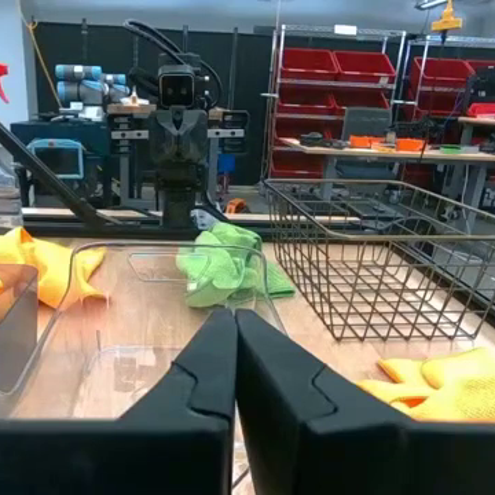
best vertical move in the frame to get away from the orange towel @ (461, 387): up
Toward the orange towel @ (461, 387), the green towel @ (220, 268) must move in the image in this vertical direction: down.
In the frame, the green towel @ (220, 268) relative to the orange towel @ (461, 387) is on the left.
